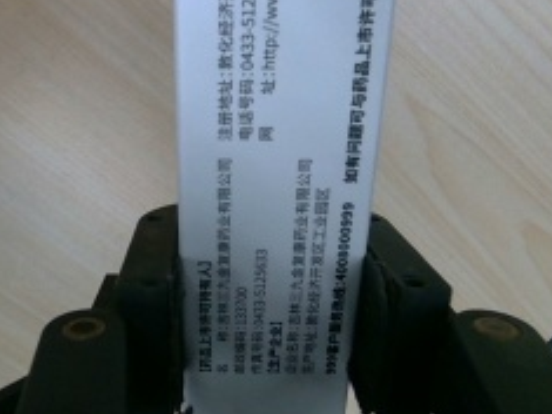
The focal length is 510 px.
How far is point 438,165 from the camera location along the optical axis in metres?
0.24

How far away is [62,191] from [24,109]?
3.8 cm

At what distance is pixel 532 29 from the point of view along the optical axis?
23.0cm

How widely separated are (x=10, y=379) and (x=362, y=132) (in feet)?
0.77

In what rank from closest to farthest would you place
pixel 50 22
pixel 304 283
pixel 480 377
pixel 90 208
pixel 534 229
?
pixel 480 377 < pixel 304 283 < pixel 50 22 < pixel 90 208 < pixel 534 229

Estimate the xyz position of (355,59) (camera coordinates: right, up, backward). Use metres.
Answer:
(0.011, 0.020, -0.073)

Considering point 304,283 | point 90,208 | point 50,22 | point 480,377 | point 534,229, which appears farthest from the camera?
point 534,229

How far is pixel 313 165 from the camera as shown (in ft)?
0.26

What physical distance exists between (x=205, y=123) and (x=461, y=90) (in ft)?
0.61

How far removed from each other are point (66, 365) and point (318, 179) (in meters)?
0.04

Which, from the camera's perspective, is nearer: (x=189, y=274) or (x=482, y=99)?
(x=189, y=274)

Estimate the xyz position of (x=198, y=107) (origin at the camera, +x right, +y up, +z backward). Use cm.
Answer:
(-1.1, 1.4, -7.3)

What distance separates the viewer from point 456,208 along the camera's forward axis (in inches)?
9.77

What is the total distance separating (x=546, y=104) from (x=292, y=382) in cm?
20.4

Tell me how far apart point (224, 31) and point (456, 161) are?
19.3 cm

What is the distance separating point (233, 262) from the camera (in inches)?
3.23

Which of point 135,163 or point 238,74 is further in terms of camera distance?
point 135,163

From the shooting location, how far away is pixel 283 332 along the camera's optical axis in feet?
0.28

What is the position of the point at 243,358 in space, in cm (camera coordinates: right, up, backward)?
(-0.6, -2.6, -8.8)

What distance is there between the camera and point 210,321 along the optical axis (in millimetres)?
85

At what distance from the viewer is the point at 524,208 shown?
0.25 m

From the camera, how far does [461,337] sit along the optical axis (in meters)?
0.07
